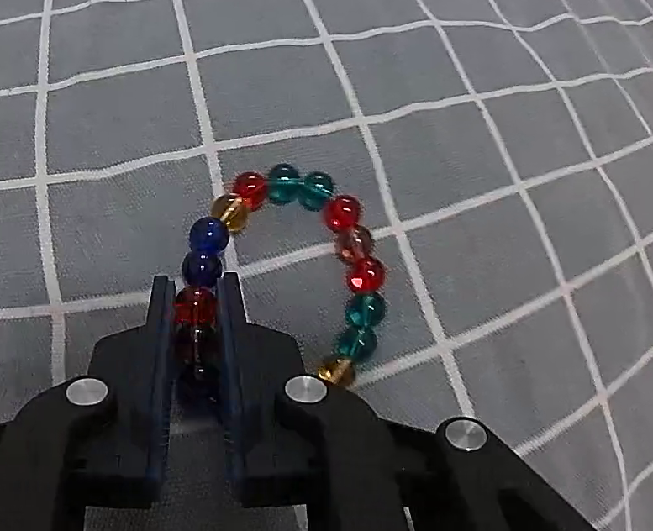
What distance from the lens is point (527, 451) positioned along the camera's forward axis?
0.134m

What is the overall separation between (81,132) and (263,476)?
0.114 m

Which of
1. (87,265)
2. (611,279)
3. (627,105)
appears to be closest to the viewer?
(87,265)

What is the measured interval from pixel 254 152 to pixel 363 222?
3.7 cm

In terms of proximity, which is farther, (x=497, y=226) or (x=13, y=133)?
(x=497, y=226)

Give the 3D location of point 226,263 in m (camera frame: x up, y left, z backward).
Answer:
(0.000, 0.026, -0.131)

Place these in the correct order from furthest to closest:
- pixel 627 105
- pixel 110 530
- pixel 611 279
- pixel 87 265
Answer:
pixel 627 105 > pixel 611 279 > pixel 87 265 > pixel 110 530

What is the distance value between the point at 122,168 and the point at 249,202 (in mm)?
37

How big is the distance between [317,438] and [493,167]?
12.2 centimetres

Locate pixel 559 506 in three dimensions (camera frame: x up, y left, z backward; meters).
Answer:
(-0.034, -0.034, -0.062)

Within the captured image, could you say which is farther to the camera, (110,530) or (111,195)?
(111,195)

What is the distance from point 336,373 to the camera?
12.5 cm

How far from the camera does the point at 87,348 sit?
0.113 m

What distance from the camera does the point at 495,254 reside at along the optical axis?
0.503 ft

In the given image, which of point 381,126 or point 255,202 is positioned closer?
point 255,202

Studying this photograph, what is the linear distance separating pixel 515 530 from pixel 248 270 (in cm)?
9.2

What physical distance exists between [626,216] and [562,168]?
3.5 cm

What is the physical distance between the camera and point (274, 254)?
136mm

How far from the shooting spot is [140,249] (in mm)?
126

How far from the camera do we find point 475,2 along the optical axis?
0.207 meters

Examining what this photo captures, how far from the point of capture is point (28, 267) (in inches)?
4.56

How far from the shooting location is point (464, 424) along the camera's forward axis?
3.09 inches

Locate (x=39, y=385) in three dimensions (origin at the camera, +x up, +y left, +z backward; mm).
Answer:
(-31, 65, -106)
